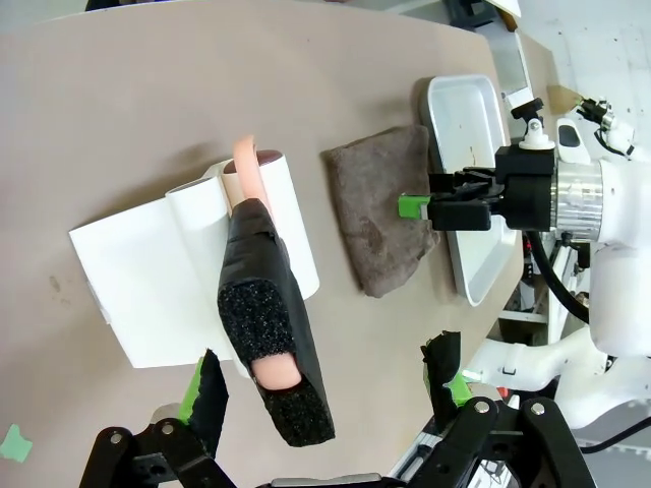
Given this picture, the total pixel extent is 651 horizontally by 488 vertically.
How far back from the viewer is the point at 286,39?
30.0cm

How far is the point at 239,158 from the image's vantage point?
19.6 cm

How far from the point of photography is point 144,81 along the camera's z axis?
0.21 meters

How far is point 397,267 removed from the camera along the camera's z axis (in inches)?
15.44

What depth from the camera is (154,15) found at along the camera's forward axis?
20.9 centimetres

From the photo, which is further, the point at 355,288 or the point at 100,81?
the point at 355,288

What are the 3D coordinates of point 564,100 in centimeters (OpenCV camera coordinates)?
(141.5, -99.3, 178.4)

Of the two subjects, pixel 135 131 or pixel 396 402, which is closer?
pixel 135 131

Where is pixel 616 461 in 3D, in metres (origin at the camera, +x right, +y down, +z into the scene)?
(2.433, 1.701, 2.120)

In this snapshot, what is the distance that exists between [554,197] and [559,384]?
639 millimetres

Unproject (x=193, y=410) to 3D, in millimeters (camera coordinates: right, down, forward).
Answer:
(-46, 49, 108)

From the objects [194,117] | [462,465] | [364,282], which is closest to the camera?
[462,465]

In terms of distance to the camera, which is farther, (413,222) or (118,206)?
(413,222)

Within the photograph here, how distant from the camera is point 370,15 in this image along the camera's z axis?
0.39 m

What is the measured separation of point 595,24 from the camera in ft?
6.95

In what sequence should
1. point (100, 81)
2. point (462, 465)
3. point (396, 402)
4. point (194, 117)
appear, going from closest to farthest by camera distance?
point (462, 465), point (100, 81), point (194, 117), point (396, 402)

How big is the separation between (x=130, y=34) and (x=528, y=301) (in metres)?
2.59

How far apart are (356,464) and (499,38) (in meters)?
3.82

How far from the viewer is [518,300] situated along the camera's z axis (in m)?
2.34

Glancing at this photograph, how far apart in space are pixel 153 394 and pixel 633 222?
0.42 metres

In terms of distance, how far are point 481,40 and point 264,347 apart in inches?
33.49

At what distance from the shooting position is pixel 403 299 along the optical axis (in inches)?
18.00

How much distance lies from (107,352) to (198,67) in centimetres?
21.8
